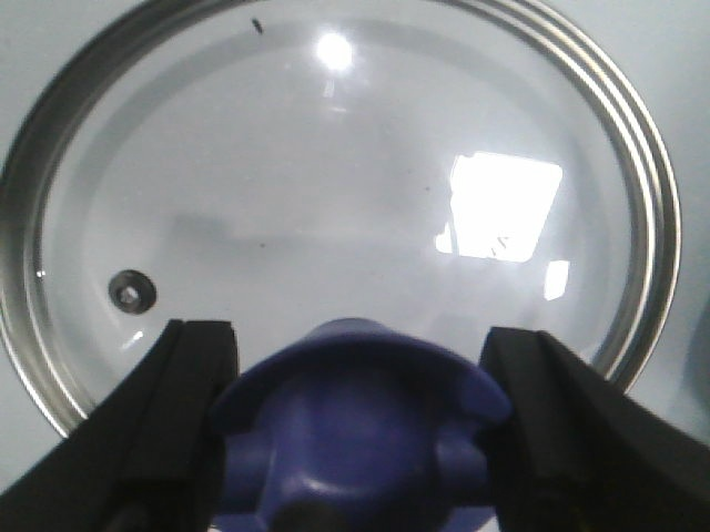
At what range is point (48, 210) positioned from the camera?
15.0 centimetres

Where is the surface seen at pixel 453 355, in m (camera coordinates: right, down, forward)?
(0.016, 0.019, 0.090)

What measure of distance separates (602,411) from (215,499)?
61mm

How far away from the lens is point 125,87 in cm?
13.6

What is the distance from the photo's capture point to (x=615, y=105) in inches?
5.95

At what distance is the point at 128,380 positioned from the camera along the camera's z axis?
0.290ft

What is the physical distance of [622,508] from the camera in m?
0.074

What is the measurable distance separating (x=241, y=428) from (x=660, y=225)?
14.0cm

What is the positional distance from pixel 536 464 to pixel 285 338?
0.114m

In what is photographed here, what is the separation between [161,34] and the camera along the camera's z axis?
13.1 centimetres

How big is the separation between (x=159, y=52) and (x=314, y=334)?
0.084 m

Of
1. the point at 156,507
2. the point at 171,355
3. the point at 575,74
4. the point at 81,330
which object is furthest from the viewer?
the point at 81,330

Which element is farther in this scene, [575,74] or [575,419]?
[575,74]

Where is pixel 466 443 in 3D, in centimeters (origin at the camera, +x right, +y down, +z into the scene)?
(1.9, 3.5, 9.3)

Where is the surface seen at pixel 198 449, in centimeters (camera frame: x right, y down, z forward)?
(-2.3, 3.0, 8.0)

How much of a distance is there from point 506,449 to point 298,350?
0.037 metres

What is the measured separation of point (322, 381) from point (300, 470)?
0.57 inches

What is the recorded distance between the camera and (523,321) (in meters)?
0.184

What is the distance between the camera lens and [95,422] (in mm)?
79

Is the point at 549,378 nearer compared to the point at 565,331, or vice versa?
the point at 549,378

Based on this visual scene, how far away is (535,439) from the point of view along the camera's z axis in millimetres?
83

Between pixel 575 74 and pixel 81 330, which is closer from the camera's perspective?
pixel 575 74

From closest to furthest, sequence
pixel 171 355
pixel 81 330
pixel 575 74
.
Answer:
1. pixel 171 355
2. pixel 575 74
3. pixel 81 330
